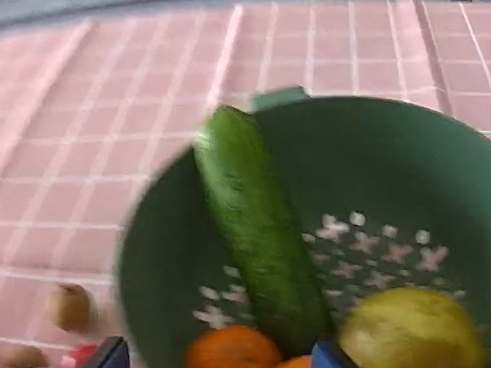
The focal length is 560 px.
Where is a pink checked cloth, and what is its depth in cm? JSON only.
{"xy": [14, 149], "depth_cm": 44.9}
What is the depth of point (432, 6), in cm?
49.5
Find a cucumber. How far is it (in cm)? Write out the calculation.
Location: (249, 203)
Edge pixels: (227, 244), (295, 217)
Apparent size = √((295 - 227)² + (244 - 217)²) = 73 px
Real size ≈ 3.3 cm
Distance = focal length · real size / apparent size = 560 · 3.3 / 73 = 25.3 cm
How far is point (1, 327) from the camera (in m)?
0.33
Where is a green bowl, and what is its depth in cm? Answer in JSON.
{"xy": [401, 196], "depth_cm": 30.3}
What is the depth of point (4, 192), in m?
0.41
